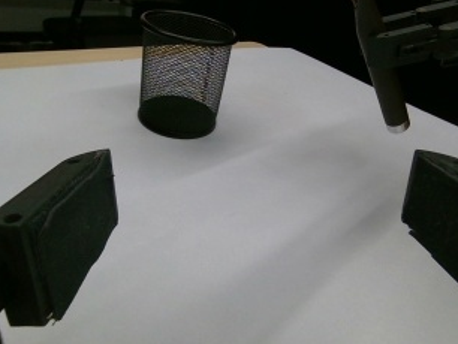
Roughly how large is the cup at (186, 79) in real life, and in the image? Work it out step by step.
True size ≈ 12.8 cm
Endpoints: (185, 138), (189, 13)
Size in pixels = sqrt((189 - 185)^2 + (138 - 13)^2) = 125 px
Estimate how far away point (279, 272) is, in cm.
21.9
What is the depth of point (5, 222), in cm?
5.6
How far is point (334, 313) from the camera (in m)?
0.203
